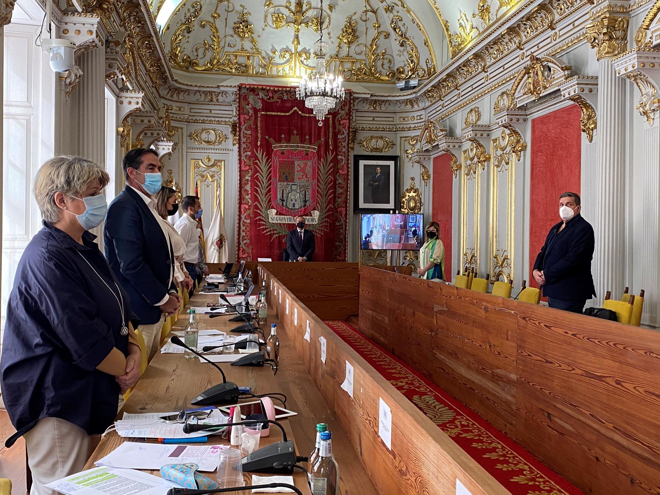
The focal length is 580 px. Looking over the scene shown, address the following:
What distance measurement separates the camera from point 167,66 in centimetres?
959

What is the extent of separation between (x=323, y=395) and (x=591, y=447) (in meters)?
1.18

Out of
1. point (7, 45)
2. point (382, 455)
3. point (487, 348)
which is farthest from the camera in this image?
point (7, 45)

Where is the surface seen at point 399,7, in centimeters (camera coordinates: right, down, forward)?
(133, -458, 1108)

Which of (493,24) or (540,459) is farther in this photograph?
(493,24)

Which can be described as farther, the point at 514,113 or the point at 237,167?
the point at 237,167

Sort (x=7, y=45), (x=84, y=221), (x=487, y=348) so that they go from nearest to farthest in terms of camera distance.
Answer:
(x=84, y=221) < (x=487, y=348) < (x=7, y=45)

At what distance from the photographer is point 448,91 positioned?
10156mm

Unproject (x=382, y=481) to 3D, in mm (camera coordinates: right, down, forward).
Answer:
(130, 580, 1439)

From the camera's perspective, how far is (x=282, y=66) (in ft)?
37.6

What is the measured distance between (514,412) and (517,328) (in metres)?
0.44

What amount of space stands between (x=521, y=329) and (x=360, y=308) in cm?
409

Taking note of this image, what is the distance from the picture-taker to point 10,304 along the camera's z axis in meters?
1.81

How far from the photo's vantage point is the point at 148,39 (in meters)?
8.19

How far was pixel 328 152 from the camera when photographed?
11.4m

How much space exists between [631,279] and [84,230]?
16.6ft

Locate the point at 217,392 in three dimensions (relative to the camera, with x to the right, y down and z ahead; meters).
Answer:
(-0.39, 0.50, 2.01)

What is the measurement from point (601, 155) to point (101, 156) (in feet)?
16.3

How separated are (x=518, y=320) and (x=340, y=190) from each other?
8571mm

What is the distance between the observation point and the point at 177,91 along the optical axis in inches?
435

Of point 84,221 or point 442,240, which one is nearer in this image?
point 84,221

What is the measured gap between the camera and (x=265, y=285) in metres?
5.62

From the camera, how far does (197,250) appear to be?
6723 millimetres
